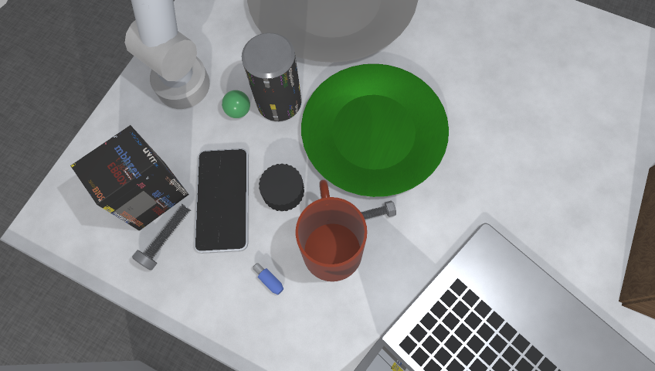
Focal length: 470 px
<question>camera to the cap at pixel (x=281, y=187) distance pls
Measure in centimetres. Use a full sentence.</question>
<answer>The scene depth at the cap at pixel (x=281, y=187) is 62.2 centimetres.</answer>
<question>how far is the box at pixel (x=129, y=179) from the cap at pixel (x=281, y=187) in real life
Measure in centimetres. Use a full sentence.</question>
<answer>The cap at pixel (x=281, y=187) and the box at pixel (x=129, y=179) are 18.5 centimetres apart.</answer>
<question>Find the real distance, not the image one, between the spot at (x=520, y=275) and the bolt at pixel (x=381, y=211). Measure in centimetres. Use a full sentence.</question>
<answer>Measured in 3D, the distance from the spot at (x=520, y=275) to the bolt at pixel (x=381, y=211) is 19.1 centimetres.</answer>
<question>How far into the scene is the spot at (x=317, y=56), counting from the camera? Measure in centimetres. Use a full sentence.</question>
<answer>The spot at (x=317, y=56) sits 70.0 centimetres from the camera.</answer>
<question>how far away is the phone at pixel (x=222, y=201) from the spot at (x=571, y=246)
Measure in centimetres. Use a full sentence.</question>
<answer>Between the spot at (x=571, y=246) and the phone at pixel (x=222, y=201), the distance is 46.3 centimetres.</answer>
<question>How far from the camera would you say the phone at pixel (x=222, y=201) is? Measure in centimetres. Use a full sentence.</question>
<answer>From the lens, the phone at pixel (x=222, y=201) is about 64.0 centimetres away.</answer>
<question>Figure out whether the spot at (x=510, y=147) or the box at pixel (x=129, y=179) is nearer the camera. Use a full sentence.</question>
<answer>In this photo, of the box at pixel (x=129, y=179) and the spot at (x=510, y=147), the one closer to the camera is the box at pixel (x=129, y=179).</answer>
